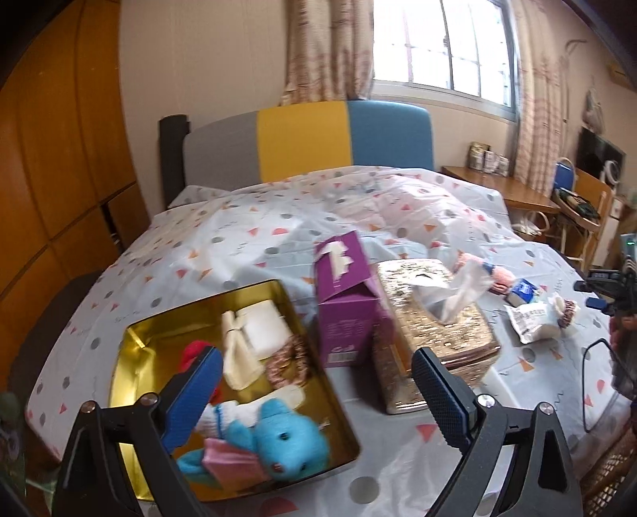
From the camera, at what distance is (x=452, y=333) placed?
206 mm

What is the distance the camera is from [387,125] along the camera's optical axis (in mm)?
854

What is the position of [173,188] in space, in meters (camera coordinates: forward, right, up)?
(1.027, -0.723, 0.453)

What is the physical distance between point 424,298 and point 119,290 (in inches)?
25.79

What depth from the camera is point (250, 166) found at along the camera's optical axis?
0.930 m

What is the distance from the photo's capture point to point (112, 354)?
1.057ft

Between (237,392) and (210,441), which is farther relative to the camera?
(237,392)

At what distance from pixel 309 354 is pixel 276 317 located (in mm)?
84

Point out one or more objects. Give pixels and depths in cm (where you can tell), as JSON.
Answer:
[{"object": "purple tissue box", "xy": [344, 302], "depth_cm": 23.4}, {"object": "brown scrunchie", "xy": [288, 364], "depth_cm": 29.3}, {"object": "cream cloth", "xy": [239, 360], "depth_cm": 26.8}, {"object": "gold tray", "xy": [135, 341], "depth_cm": 31.6}, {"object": "gold tissue box", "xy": [433, 322], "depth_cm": 21.9}, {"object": "red roll", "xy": [191, 351]}]

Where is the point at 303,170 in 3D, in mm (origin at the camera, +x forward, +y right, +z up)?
(936, -55, 439)

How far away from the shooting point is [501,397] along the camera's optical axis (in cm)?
21.1

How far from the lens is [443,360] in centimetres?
18.6

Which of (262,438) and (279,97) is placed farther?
(279,97)

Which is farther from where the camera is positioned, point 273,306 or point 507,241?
point 507,241

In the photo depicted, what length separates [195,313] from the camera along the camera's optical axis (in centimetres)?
35.3

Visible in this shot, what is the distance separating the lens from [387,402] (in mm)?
237

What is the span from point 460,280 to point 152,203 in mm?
1661

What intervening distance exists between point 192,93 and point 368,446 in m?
1.535
